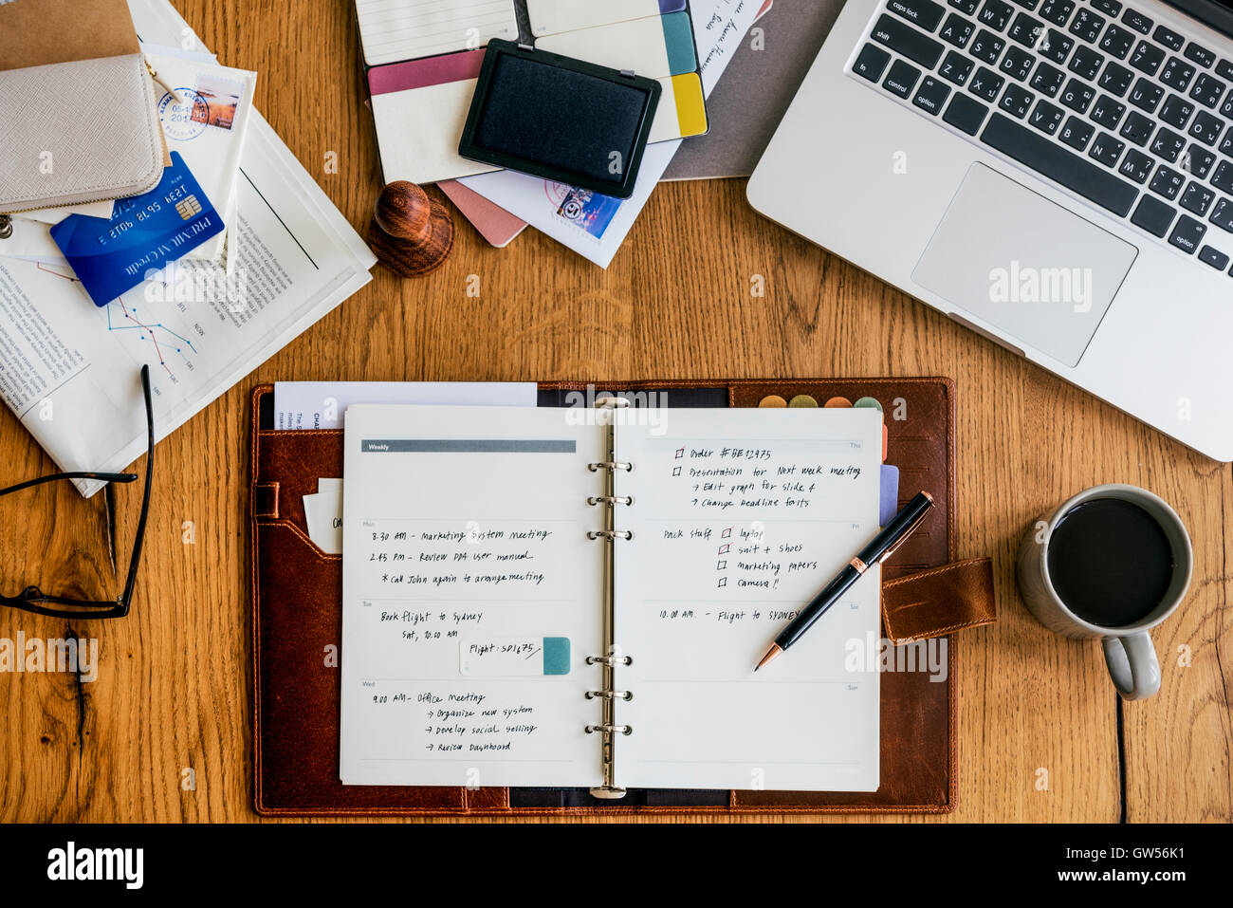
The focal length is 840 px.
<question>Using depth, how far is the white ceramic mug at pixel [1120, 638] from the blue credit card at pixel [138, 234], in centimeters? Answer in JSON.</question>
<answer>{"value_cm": 57.4}</answer>
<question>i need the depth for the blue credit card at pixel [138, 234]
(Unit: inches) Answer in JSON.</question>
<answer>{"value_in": 18.8}</answer>
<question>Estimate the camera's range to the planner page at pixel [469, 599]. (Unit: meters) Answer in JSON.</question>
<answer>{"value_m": 0.475}</answer>
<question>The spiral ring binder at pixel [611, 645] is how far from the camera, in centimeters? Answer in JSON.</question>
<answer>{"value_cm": 46.9}</answer>
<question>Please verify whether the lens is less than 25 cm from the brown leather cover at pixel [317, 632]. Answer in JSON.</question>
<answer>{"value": false}</answer>
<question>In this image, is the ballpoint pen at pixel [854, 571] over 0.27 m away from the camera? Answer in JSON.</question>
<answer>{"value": true}</answer>
